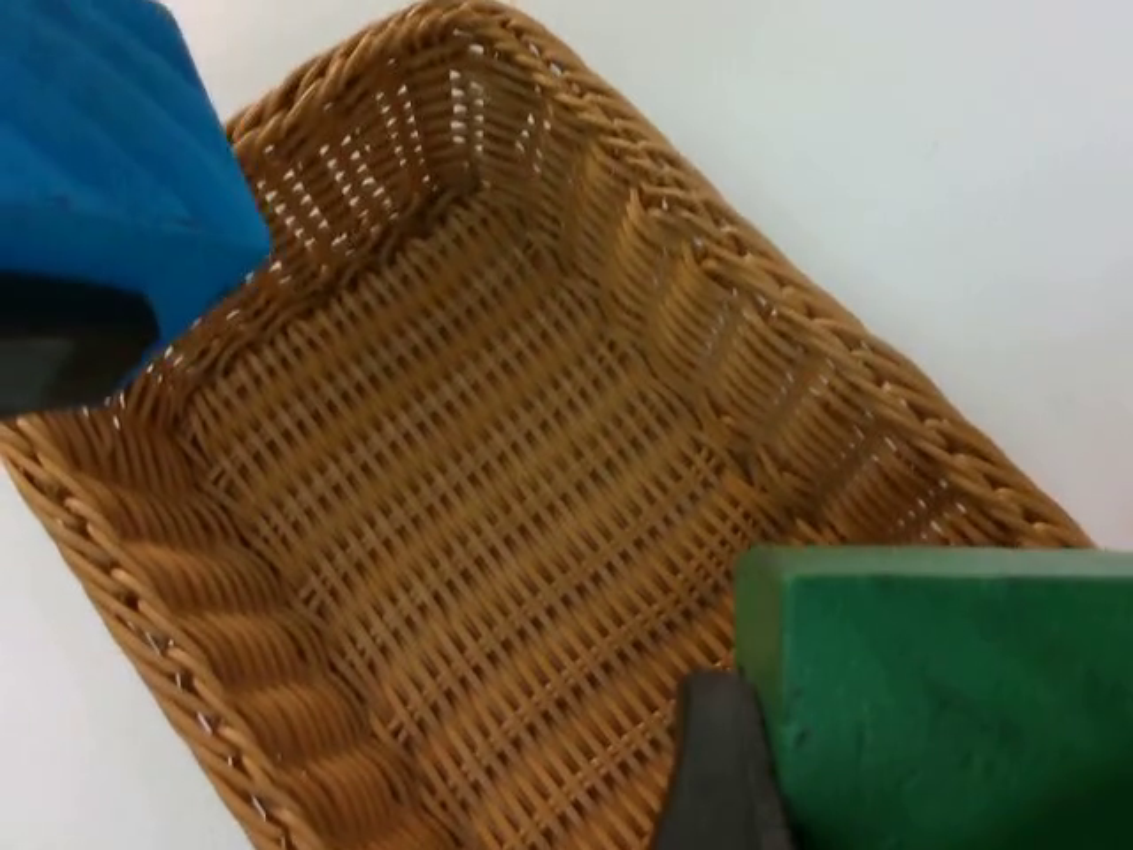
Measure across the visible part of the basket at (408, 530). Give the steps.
Real size ≈ 19.5 cm
Edges: (146, 678), (777, 249)
Apparent size = √((777 − 146)² + (678 − 249)²) = 763 px
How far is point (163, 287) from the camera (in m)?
0.16
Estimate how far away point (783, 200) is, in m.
0.37
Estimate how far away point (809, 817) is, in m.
0.10
